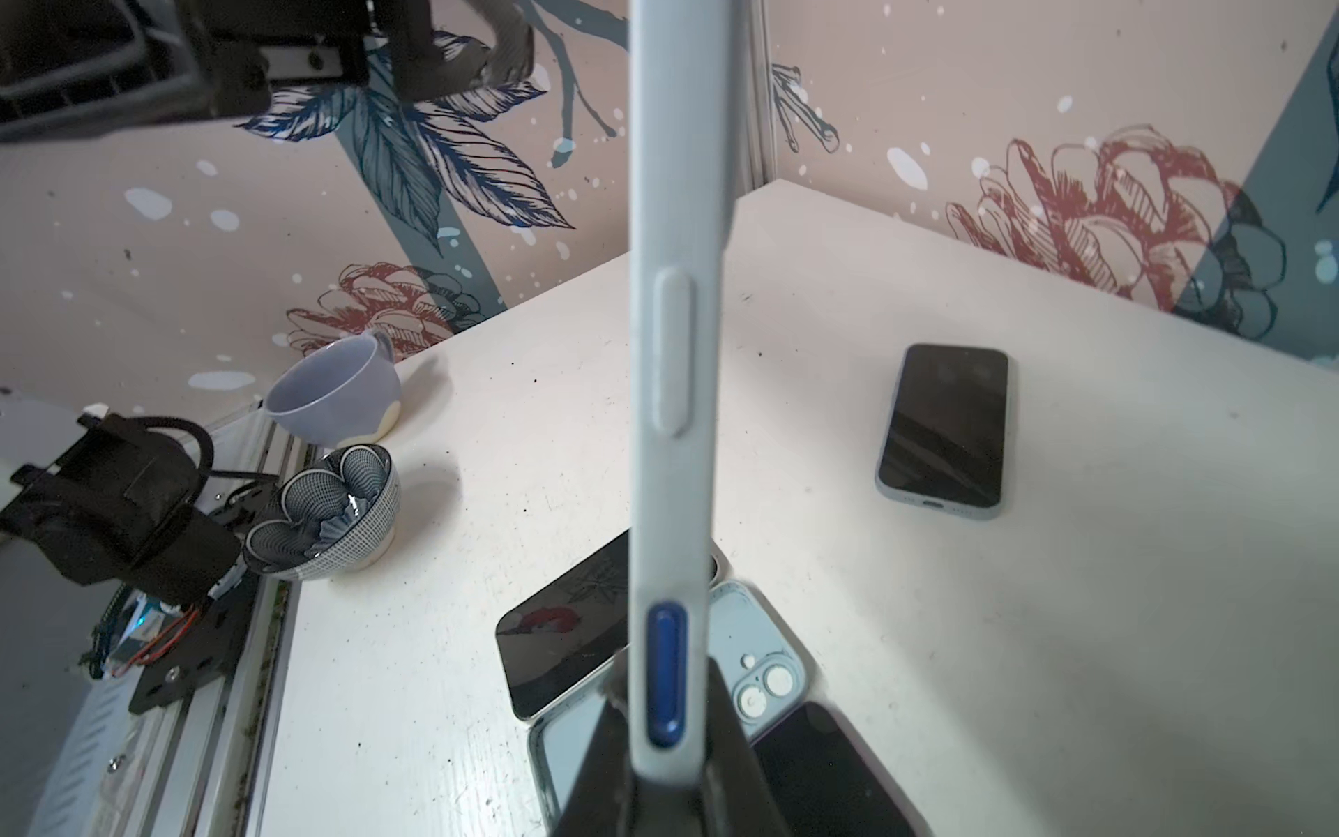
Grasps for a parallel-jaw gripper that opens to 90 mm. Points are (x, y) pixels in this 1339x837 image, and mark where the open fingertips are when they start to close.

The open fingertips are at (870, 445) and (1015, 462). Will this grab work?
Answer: Yes

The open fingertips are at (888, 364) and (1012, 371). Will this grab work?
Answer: No

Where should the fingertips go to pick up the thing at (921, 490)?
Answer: [[879, 411], [1018, 434]]

